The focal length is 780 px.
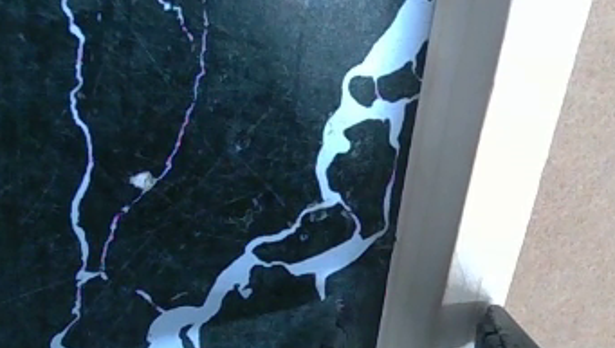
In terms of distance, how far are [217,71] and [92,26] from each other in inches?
0.73

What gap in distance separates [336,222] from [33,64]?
0.059 meters

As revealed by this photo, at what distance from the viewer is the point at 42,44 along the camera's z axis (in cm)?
11.1

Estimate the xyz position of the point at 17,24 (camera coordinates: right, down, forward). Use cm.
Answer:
(-3.7, -1.9, 10.9)

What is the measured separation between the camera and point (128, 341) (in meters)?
0.145

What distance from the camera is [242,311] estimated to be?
15.1 cm

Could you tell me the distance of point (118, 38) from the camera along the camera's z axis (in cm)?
11.4

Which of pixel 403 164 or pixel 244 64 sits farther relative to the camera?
pixel 403 164

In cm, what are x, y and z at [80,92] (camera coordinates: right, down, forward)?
(-3.1, -1.1, 11.6)

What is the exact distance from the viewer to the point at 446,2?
0.407ft

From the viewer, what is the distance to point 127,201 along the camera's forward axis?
12.9 centimetres

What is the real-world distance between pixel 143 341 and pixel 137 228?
26 millimetres

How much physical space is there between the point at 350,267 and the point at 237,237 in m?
0.026

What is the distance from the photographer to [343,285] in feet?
0.513

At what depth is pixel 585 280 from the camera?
0.549ft

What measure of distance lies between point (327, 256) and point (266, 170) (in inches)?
0.99

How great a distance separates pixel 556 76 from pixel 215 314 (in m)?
0.076

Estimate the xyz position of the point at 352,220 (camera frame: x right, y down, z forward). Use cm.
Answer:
(0.9, 0.9, 14.7)

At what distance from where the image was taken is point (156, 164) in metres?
0.127
